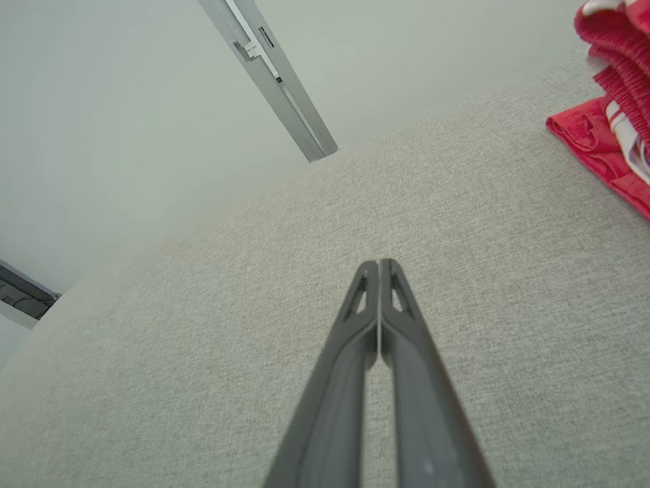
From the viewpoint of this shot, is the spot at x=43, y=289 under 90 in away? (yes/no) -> Yes.
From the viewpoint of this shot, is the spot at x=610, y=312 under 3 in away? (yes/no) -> No.
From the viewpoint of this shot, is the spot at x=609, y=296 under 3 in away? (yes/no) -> No.
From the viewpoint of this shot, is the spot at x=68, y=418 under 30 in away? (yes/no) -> Yes.
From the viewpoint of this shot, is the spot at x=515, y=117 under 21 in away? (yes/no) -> Yes.
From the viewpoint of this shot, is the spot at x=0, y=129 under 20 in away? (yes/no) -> No.
